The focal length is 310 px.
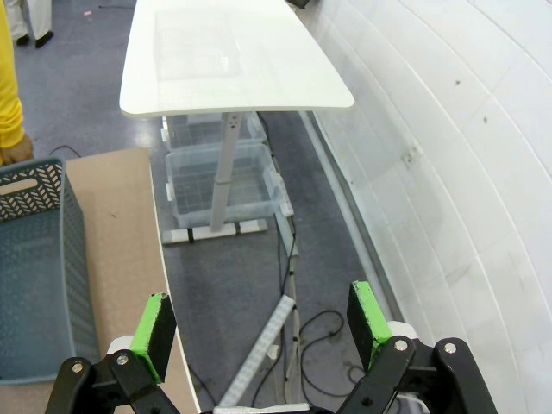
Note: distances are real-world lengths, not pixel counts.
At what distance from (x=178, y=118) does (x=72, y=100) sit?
0.820m

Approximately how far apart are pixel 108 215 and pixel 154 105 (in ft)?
0.923

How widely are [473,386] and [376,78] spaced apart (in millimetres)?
1500

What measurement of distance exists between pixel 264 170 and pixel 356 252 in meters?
0.642

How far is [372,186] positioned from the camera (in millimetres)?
1518

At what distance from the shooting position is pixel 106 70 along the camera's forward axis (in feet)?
6.183

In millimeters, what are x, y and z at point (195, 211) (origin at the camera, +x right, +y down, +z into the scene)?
(-371, -10, 1412)

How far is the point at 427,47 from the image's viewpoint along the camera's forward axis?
3.270ft

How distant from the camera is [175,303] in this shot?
126.7cm

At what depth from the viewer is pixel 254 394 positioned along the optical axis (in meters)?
1.137

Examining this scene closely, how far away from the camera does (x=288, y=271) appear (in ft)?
4.740

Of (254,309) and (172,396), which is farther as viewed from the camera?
(254,309)

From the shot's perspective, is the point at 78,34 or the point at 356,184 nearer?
the point at 356,184

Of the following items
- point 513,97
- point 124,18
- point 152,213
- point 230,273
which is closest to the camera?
point 152,213

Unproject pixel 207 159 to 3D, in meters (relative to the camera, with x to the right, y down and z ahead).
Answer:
(-0.350, -0.274, 1.557)

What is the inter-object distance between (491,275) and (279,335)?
88.8 centimetres

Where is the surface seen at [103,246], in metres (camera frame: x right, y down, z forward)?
(-0.275, 0.052, 0.448)

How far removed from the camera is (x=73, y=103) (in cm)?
167.2

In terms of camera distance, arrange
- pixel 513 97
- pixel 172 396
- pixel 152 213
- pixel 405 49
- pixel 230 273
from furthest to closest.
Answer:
pixel 230 273 > pixel 405 49 > pixel 513 97 > pixel 152 213 > pixel 172 396

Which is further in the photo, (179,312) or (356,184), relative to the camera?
(356,184)

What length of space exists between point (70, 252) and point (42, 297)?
0.143m

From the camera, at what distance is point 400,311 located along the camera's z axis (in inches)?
54.98

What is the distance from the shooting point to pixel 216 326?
4.125 feet
